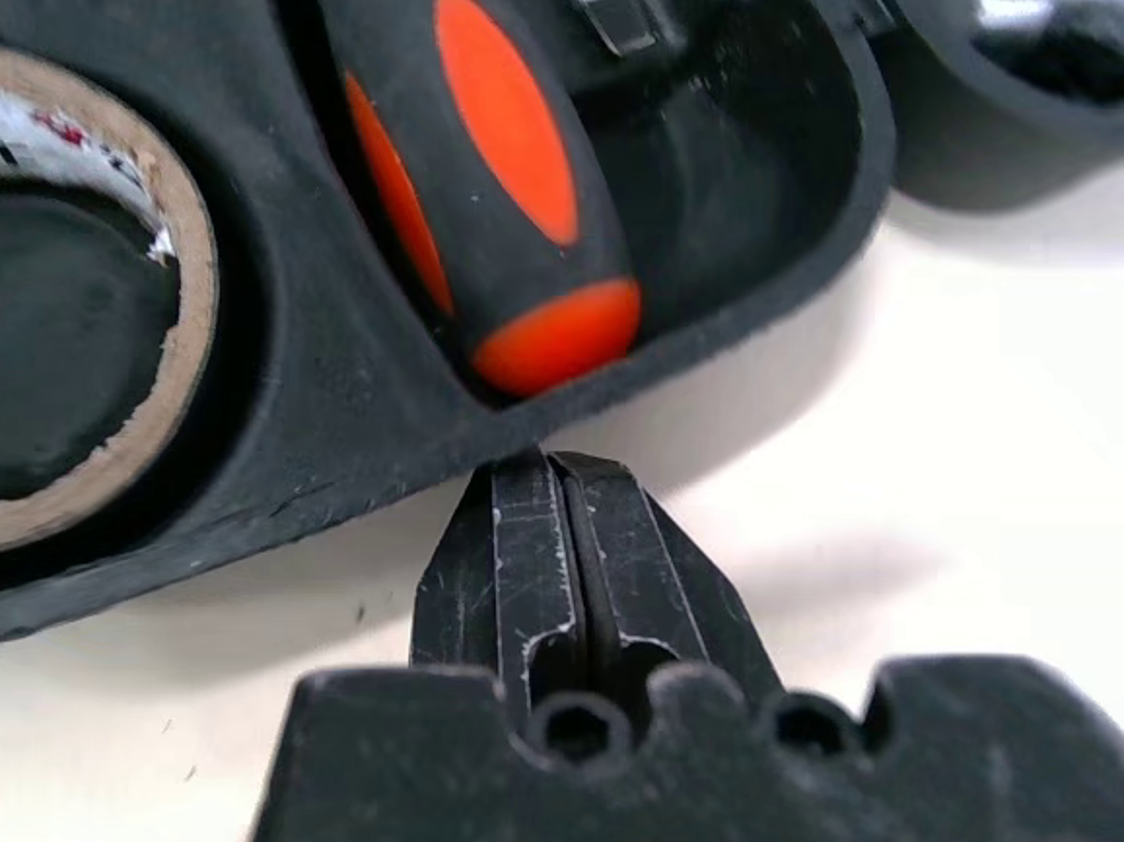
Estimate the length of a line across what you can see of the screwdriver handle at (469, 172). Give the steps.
Real size ≈ 2.6 cm
Opposite edges: (386, 207), (582, 127)
Size in pixels = √((582 − 386)² + (207 − 127)²) = 212 px
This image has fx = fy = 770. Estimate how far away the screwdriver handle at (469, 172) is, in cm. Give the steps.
Depth = focal length × real size ÷ size in pixels = 770 × 2.6 ÷ 212 = 9.4 cm
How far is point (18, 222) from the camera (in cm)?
10.7
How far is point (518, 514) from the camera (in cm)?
8.2
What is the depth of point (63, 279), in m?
0.107
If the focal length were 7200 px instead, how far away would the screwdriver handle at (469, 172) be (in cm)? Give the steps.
Depth = focal length × real size ÷ size in pixels = 7200 × 2.6 ÷ 212 = 88.3 cm
